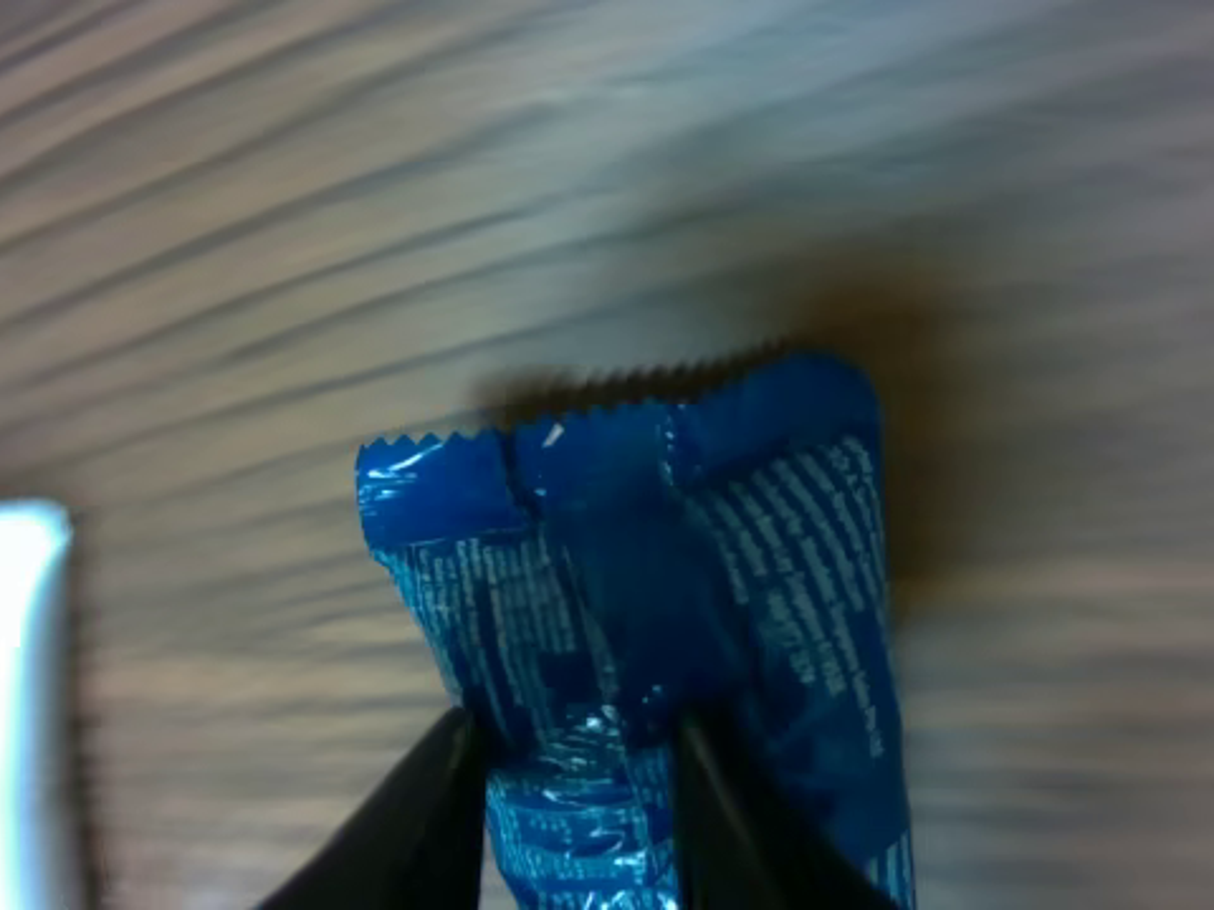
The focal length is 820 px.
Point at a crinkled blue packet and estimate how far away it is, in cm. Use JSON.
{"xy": [628, 552], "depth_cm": 9.1}
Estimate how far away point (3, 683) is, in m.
0.130
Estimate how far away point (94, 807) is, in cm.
14.6
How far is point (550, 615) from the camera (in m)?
0.092
